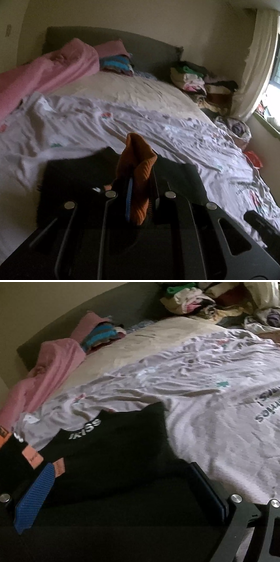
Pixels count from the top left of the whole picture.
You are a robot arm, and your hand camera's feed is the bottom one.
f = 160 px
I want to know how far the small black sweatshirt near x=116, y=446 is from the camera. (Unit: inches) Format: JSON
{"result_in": 11.9}

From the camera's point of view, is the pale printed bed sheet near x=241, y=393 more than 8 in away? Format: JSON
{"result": true}

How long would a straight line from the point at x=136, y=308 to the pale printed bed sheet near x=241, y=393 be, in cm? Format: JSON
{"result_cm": 181.8}

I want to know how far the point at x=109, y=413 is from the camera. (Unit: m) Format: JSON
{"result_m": 0.389}

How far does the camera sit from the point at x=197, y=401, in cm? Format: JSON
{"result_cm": 32.5}

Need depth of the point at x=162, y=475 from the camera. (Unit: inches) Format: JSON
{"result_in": 8.8}

